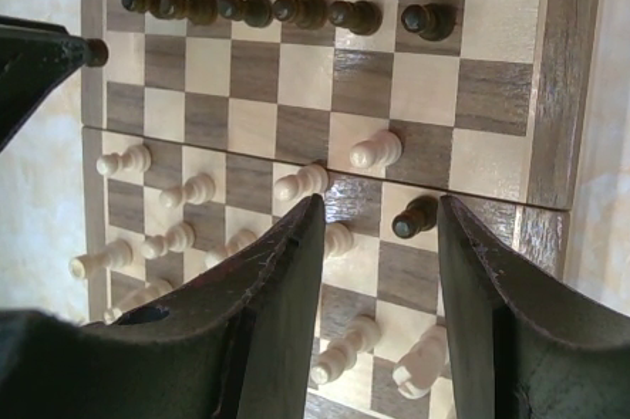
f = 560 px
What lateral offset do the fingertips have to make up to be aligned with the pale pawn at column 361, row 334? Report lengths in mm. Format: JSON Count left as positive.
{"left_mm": 12}
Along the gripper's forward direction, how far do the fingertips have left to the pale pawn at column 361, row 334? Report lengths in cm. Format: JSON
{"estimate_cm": 1.6}
